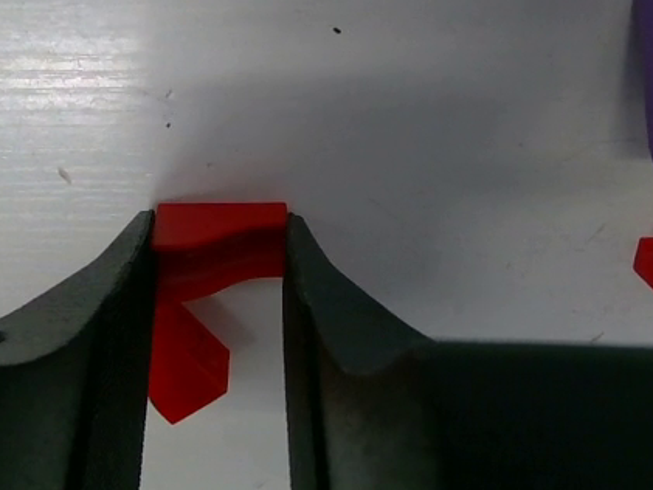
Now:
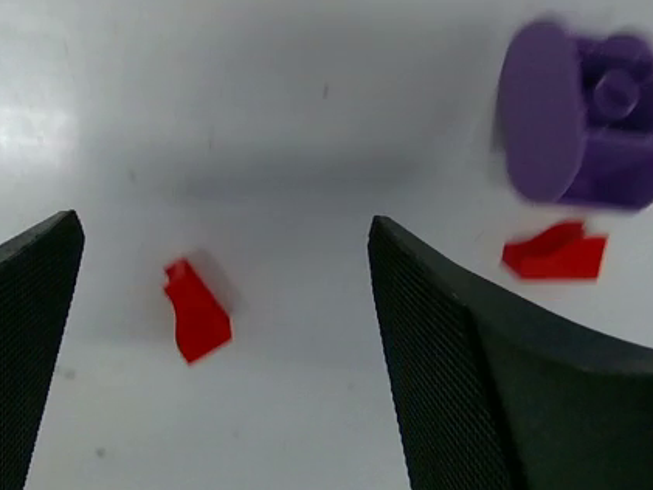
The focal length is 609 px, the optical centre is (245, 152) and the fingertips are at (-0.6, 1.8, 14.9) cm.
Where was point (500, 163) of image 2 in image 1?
[636, 121]
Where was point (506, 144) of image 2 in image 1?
[647, 93]
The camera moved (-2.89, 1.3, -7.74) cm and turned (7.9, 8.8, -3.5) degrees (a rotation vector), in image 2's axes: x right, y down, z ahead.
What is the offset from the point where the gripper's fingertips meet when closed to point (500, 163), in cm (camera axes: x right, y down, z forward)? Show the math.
Same point in image 1: (636, 121)
Lens distortion: small
Corrected for the turn = (636, 121) rotated by (-7.9, -8.8, 3.5) degrees = (515, 224)
Shift in y = 224 − 163 = 61 px
Pixels from centre = 224 − 152 = 72 px
Depth = (focal length × move down − pixels from centre × move ahead) ÷ shift = (609 × 1.3 − 72 × (-7.74)) ÷ 61 = (791.7 − (-557.28)) ÷ 61 = 1348.98 ÷ 61 = 22.1 cm
Right of the camera = (x − centre x) × depth ÷ focal length = (500 − 245) × 22.1 ÷ 609 = 9.3 cm
Down from the camera = (y − centre y) × depth ÷ focal length = (163 − 152) × 22.1 ÷ 609 = 0.4 cm
From the fingertips = (right, down, depth) − fingertips = (9.3, 0.4, 22.1) − (-0.6, 1.8, 14.9) = (9.9, -1.4, 7.2) cm
Would closing now pinch that exact spot? no
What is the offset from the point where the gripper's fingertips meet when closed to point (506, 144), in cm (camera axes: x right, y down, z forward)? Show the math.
Same point in image 1: (647, 93)
Lens distortion: small
Corrected for the turn = (647, 93) rotated by (-7.9, -8.8, 3.5) degrees = (524, 199)
Shift in y = 199 − 144 = 55 px
Pixels from centre = 199 − 152 = 47 px
Depth = (focal length × move down − pixels from centre × move ahead) ÷ shift = (609 × 1.3 − 47 × (-7.74)) ÷ 55 = (791.7 − (-363.78)) ÷ 55 = 1155.48 ÷ 55 = 21.0 cm
Right of the camera = (x − centre x) × depth ÷ focal length = (506 − 245) × 21.0 ÷ 609 = 9.0 cm
Down from the camera = (y − centre y) × depth ÷ focal length = (144 − 152) × 21.0 ÷ 609 = -0.3 cm
From the fingertips = (right, down, depth) − fingertips = (9.0, -0.3, 21.0) − (-0.6, 1.8, 14.9) = (9.6, -2.1, 6.1) cm
Would closing now pinch that exact spot? no
